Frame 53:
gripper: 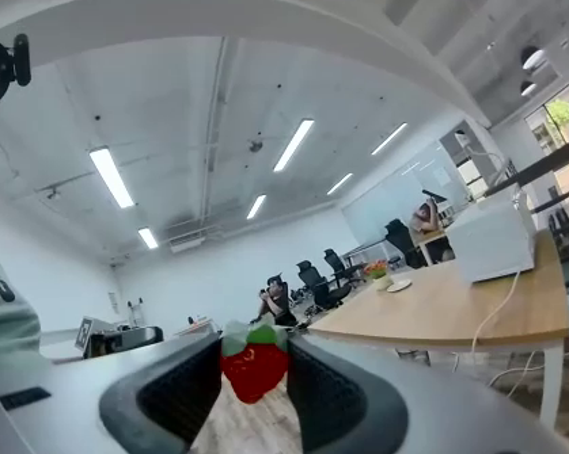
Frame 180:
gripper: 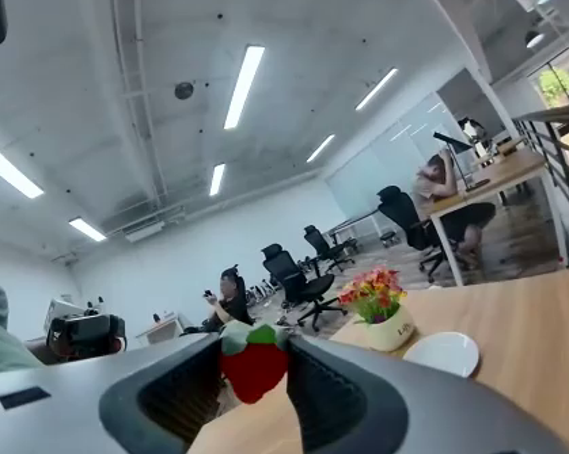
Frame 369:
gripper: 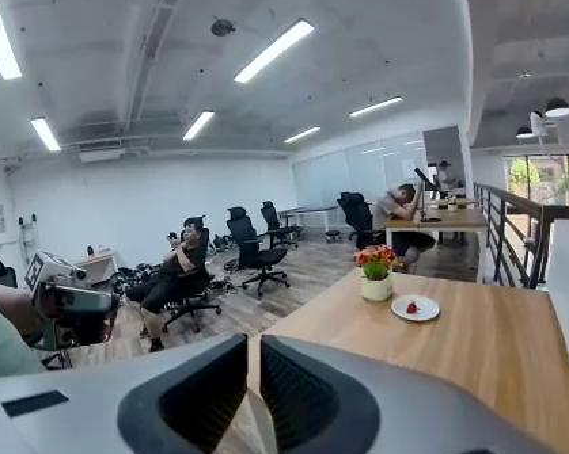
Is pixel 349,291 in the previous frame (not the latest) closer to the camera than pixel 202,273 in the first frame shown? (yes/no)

Yes

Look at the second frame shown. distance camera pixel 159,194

13.4 feet

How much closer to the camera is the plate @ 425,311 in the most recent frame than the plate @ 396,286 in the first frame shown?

2.0 feet

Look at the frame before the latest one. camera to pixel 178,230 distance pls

16.0 feet

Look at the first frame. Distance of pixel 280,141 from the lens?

14.2 feet

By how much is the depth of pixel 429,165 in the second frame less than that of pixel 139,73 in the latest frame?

1.3 feet

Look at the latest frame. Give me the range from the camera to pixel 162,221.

14.4 feet

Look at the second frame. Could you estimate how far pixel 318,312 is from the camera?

7.9 feet

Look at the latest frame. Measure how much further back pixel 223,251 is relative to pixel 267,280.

7.6 feet

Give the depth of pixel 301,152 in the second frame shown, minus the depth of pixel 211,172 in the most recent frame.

4.3 feet

